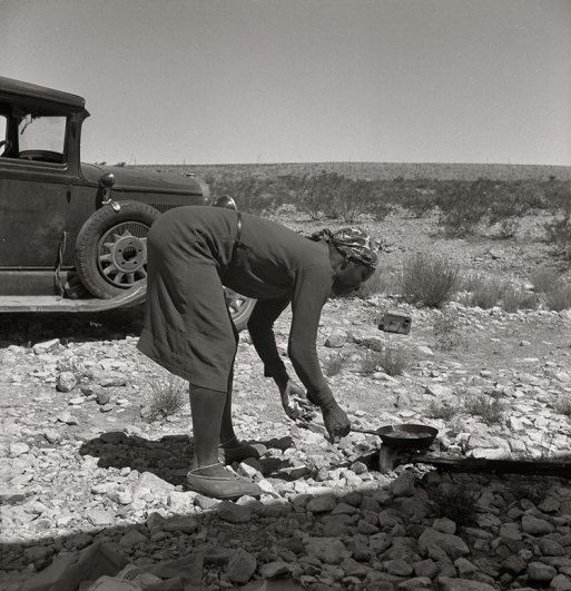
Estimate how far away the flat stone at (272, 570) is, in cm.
284.2
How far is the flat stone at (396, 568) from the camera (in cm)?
295.5
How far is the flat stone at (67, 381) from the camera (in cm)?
530.5
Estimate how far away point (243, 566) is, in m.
2.848
